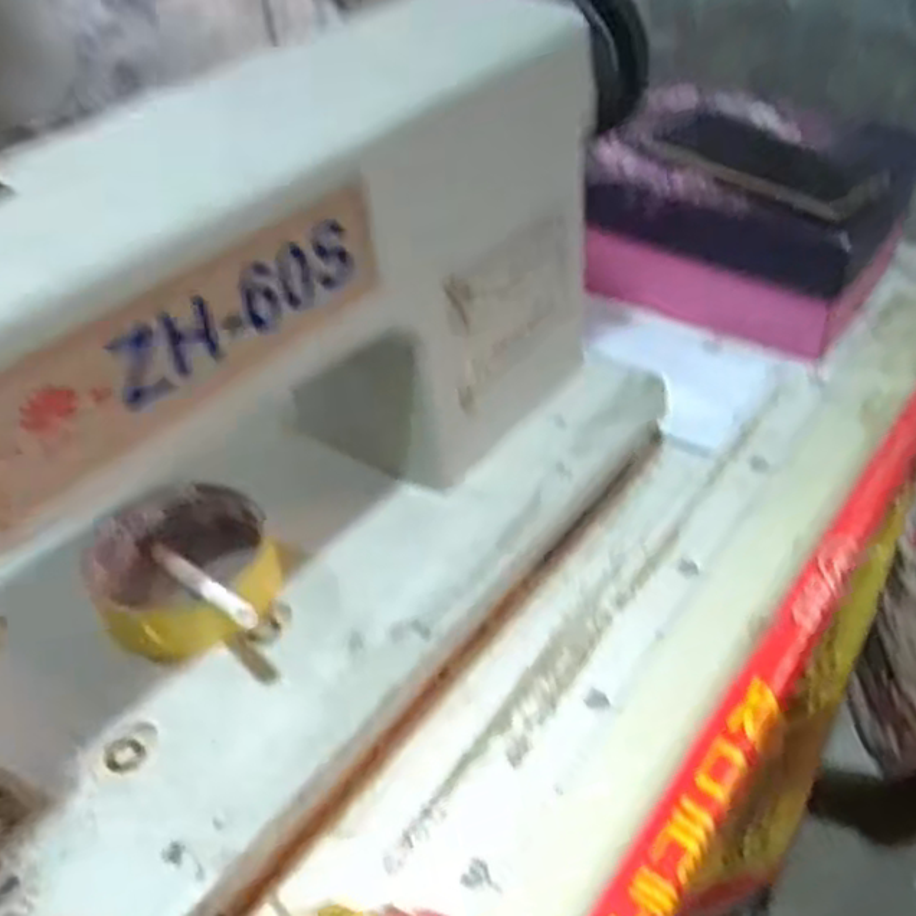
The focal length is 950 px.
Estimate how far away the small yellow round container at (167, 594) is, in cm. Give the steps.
Edge pixels: (85, 573), (283, 573)
Real size ≈ 9.1 cm
Size in pixels = 283 - 85 = 198 px
Depth = focal length * real size / size in pixels = 950 * 9.1 / 198 = 43.7 cm
